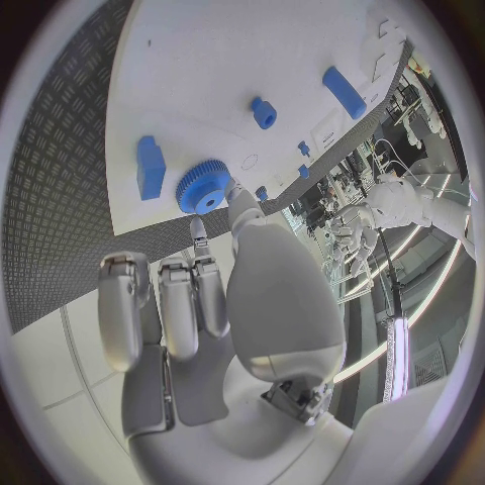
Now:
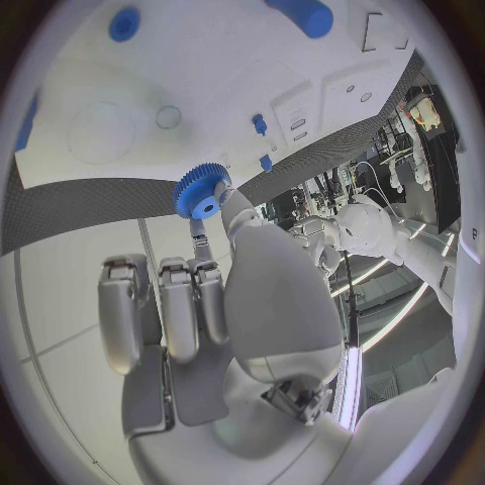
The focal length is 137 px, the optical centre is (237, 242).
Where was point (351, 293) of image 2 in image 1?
[390, 268]
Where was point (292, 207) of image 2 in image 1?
[319, 196]
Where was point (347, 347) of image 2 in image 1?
[393, 322]
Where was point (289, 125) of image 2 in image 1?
[322, 140]
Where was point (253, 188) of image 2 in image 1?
[289, 192]
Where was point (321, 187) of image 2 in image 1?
[345, 170]
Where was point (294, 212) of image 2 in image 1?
[322, 201]
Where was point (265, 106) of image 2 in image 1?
[307, 135]
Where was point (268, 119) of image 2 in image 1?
[308, 142]
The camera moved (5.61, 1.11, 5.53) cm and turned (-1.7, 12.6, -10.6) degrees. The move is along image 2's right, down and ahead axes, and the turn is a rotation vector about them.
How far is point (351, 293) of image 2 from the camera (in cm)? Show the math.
Match in image 1: (390, 268)
Lens distortion: too large to triangulate
Estimated depth ≈ 57.6 cm
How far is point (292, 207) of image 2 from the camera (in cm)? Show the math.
Match in image 1: (319, 196)
Lens distortion: too large to triangulate
Estimated depth ≈ 181.7 cm
